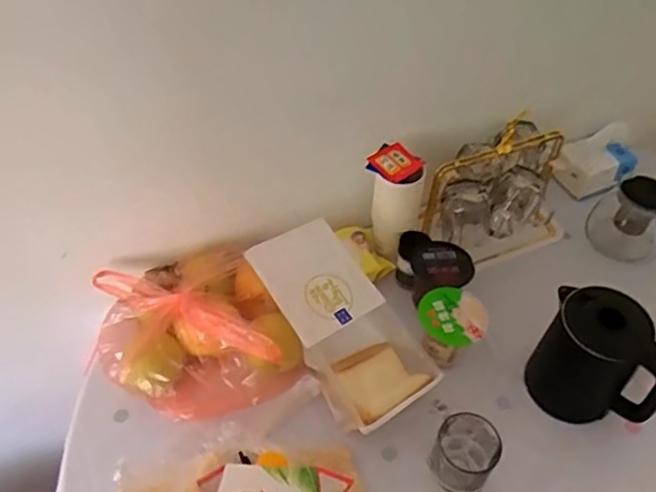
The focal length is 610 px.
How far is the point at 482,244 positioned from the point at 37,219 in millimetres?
657

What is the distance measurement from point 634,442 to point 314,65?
0.644 meters

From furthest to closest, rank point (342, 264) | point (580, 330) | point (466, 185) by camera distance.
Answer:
point (466, 185)
point (342, 264)
point (580, 330)

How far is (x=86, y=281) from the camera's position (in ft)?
2.892

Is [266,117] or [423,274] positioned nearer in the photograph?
[266,117]

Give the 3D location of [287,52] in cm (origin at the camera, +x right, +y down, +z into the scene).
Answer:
(-4.8, -22.7, 71.5)

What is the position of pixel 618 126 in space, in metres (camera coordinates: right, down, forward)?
(0.527, -0.218, 1.112)

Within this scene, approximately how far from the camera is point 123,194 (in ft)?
2.638

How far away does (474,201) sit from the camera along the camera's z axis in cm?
90.3

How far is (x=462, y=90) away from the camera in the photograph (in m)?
0.978

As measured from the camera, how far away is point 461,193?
90.8 cm

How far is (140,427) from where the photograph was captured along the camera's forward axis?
80.8 cm

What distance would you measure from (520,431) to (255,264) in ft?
1.351

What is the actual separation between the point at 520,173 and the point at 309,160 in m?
0.324

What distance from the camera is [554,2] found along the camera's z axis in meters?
0.944

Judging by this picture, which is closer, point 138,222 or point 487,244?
point 138,222

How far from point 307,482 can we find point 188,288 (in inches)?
17.73

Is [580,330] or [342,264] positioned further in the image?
[342,264]

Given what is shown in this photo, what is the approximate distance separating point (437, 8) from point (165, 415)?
64.6cm

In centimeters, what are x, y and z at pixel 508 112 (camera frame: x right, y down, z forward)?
(31.4, -23.2, 106.5)

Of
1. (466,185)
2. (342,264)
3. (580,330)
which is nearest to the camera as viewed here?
(580,330)

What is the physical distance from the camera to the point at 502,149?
0.919 metres

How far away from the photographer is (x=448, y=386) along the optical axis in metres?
0.846
